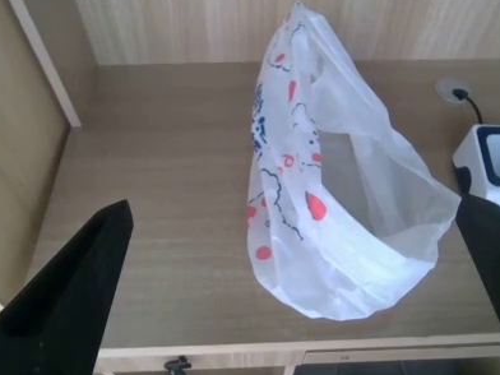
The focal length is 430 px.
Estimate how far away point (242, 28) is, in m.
0.64
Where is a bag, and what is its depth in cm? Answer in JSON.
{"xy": [351, 248], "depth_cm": 38.2}
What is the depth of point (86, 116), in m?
0.62
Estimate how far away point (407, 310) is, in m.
0.46
